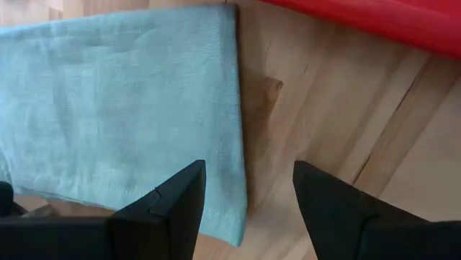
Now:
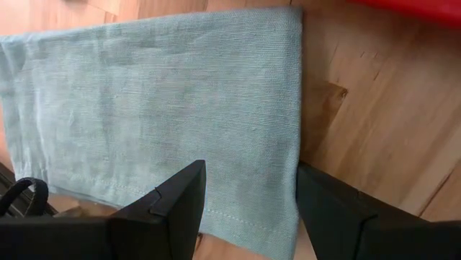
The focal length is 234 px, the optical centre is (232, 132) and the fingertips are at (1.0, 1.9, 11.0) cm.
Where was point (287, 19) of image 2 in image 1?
[223, 16]
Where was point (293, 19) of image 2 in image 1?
[228, 16]
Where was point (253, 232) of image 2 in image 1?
[208, 218]
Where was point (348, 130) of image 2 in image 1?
[285, 119]
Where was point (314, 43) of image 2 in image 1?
[249, 38]
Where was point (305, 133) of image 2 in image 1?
[246, 123]
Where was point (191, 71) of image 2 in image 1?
[139, 68]
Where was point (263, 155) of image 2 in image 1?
[211, 147]
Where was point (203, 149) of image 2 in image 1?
[157, 144]
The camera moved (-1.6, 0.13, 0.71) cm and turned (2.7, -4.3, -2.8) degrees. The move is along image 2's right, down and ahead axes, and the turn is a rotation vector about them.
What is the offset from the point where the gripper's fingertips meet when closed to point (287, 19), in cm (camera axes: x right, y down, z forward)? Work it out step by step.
Same point in image 1: (223, 16)
Lens distortion: small
With the camera's turn undone = (223, 16) rotated by (-2.7, 4.3, 2.8) degrees = (246, 29)
Parallax in x = 246 − 287 = -41 px
Pixels from centre = 246 − 232 = 14 px
Depth = (focal length × move right − pixels from centre × move ahead) ÷ parallax = (234 × (-1.6) − 14 × 0.71) ÷ (-41) = (-374.4 − 9.94) ÷ (-41) = -384.34 ÷ (-41) = 9.4 cm
Right of the camera = (x − centre x) × depth ÷ focal length = (287 − 232) × 9.4 ÷ 234 = 2.2 cm
Down from the camera = (y − centre y) × depth ÷ focal length = (19 − 132) × 9.4 ÷ 234 = -4.5 cm
Offset = (right, down, depth) − fingertips = (2.2, -4.5, 9.4) − (1.0, 1.9, 11.0) = (1.2, -6.4, -1.6) cm
Between the fingers? no
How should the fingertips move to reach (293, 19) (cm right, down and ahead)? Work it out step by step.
Same point in image 1: (228, 16)
Lens distortion: small
With the camera's turn undone = (228, 16) rotated by (-2.7, 4.3, 2.8) degrees = (251, 30)
Parallax in x = 251 − 293 = -42 px
Pixels from centre = 251 − 232 = 19 px
Depth = (focal length × move right − pixels from centre × move ahead) ÷ parallax = (234 × (-1.6) − 19 × 0.71) ÷ (-42) = (-374.4 − 13.49) ÷ (-42) = -387.89 ÷ (-42) = 9.2 cm
Right of the camera = (x − centre x) × depth ÷ focal length = (293 − 232) × 9.2 ÷ 234 = 2.4 cm
Down from the camera = (y − centre y) × depth ÷ focal length = (19 − 132) × 9.2 ÷ 234 = -4.4 cm
Offset = (right, down, depth) − fingertips = (2.4, -4.4, 9.2) − (1.0, 1.9, 11.0) = (1.4, -6.3, -1.8) cm
Between the fingers? no
